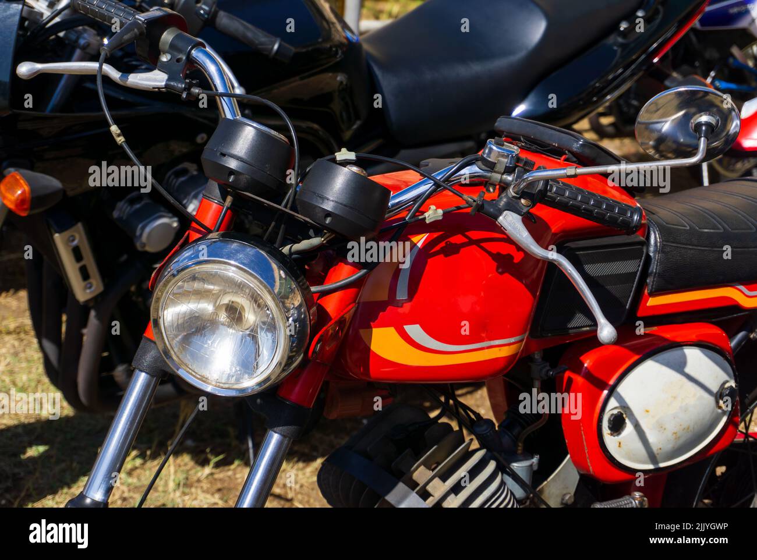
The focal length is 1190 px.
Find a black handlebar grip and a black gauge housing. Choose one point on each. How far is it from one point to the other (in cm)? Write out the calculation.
Black handlebar grip: at (593, 206), depth ≈ 123.7 cm
Black gauge housing: at (343, 201), depth ≈ 114.1 cm
Gap in the image plane ≈ 25.6 cm
Depth gap = 123.7 - 114.1 = 9.6 cm
Total distance = √(gap in the image plane² + depth gap²) = √(25.6² + 9.6²) = 27.3 cm
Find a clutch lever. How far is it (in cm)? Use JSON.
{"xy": [91, 70], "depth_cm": 123.3}
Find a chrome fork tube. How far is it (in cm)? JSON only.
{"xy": [121, 436], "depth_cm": 121.5}
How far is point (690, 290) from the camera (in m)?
1.451
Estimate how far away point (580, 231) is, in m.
1.358
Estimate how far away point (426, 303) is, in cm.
127.5
